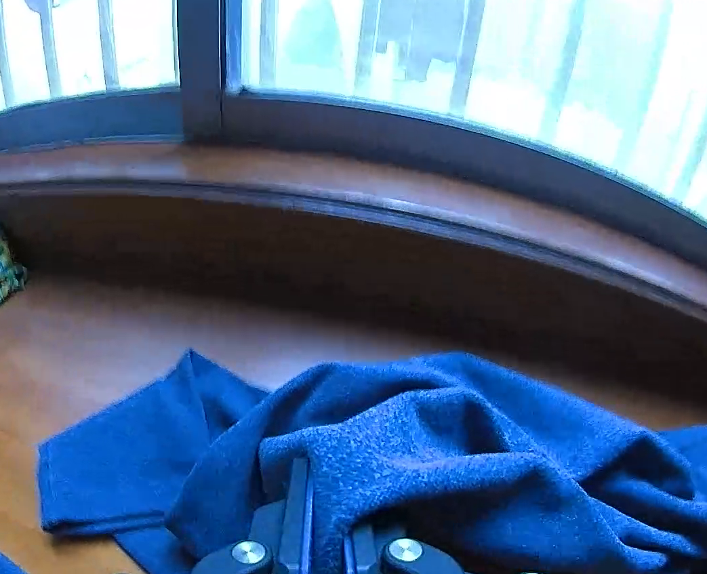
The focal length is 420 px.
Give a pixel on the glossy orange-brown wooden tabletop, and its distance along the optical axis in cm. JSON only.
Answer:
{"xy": [76, 356], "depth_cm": 25.4}

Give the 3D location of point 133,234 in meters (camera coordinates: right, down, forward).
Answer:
(-0.185, -0.050, 0.320)

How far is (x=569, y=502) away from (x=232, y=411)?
7.14 inches

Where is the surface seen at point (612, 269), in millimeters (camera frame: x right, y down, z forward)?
(203, -22, 284)

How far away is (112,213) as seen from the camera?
30.9 centimetres

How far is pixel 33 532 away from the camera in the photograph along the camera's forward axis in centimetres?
15.5

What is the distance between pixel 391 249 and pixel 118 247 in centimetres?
23.6

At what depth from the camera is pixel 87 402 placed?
228 mm

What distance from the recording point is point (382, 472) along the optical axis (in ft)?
0.304

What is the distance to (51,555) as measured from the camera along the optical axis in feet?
0.488

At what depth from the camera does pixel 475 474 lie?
96 mm

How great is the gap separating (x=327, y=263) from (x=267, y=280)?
0.052 metres

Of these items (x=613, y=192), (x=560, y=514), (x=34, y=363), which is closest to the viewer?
(x=560, y=514)

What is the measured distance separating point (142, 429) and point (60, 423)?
68 millimetres

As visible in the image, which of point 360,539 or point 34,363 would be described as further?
point 34,363

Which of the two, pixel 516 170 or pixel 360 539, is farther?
pixel 516 170

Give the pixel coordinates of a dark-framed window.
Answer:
[197,16]

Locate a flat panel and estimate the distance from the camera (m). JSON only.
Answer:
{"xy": [116, 457], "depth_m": 0.193}

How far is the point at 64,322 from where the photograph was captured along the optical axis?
10.87 inches

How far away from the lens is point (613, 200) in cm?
35.3
